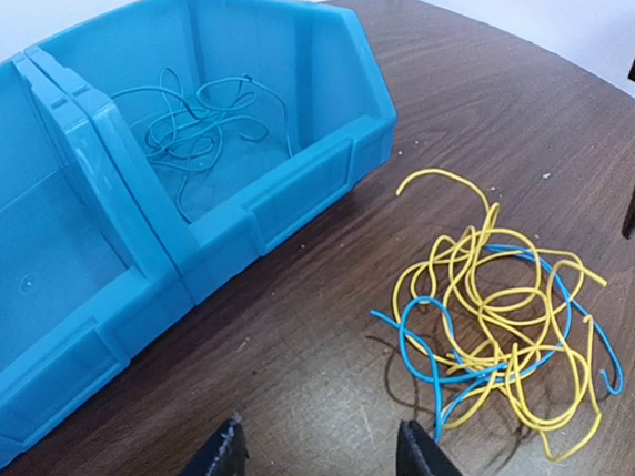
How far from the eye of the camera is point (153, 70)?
29.7 centimetres

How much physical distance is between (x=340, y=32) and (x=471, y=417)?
211 millimetres

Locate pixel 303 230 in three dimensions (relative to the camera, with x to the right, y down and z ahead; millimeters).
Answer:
(-8, -5, 226)

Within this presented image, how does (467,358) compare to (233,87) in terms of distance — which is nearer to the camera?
(467,358)

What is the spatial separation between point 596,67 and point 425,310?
591 millimetres

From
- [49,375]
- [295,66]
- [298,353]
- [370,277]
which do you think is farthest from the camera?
[295,66]

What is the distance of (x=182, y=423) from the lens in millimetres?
150

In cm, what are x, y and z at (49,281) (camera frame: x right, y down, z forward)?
(-17.3, 2.7, 19.8)

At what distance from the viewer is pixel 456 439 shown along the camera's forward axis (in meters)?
0.143

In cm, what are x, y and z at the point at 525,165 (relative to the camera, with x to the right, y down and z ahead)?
(17.1, -6.0, 27.1)

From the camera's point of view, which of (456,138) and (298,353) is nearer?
(298,353)

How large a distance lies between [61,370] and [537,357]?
0.704 ft

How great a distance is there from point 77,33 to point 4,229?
0.167 meters

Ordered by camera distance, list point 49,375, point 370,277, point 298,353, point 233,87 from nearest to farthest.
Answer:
point 49,375, point 298,353, point 370,277, point 233,87

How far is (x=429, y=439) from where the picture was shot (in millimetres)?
77

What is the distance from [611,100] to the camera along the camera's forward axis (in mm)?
384

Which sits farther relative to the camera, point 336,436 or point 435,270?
point 435,270

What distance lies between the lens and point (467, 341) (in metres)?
0.175

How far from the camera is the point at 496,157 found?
0.278 meters

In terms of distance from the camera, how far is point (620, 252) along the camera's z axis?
0.211m

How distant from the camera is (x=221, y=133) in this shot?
28.7 centimetres

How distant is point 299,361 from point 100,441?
10.8cm

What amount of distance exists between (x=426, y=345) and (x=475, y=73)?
35.6 centimetres
